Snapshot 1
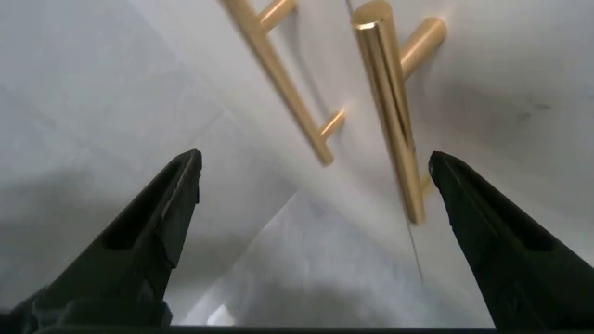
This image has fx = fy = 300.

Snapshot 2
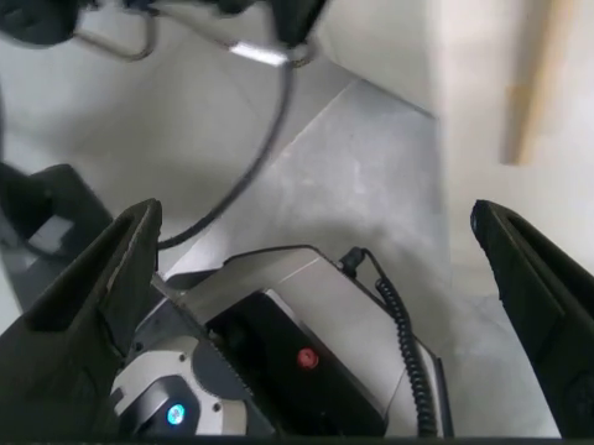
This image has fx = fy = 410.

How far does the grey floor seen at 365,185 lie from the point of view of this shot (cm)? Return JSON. {"answer_cm": 88.9}
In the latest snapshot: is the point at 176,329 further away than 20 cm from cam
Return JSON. {"answer": true}
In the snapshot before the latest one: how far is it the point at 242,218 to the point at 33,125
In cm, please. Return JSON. {"answer_cm": 47.9}
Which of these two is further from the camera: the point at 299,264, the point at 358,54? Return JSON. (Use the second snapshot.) {"answer": "point at 358,54"}
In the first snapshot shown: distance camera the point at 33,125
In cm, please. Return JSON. {"answer_cm": 43.7}
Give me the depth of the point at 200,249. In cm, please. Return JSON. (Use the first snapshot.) {"answer_cm": 76.7}
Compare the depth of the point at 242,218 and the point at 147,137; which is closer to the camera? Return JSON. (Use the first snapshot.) {"answer": "point at 147,137"}
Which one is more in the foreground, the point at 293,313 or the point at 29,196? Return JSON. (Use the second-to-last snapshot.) {"answer": "point at 29,196"}
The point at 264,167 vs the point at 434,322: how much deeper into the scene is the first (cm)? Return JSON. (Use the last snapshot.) {"answer_cm": 24.8}
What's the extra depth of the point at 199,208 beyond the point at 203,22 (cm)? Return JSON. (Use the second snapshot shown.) {"answer_cm": 25.5}
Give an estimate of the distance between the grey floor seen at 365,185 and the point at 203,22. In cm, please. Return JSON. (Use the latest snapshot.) {"answer_cm": 45.0}
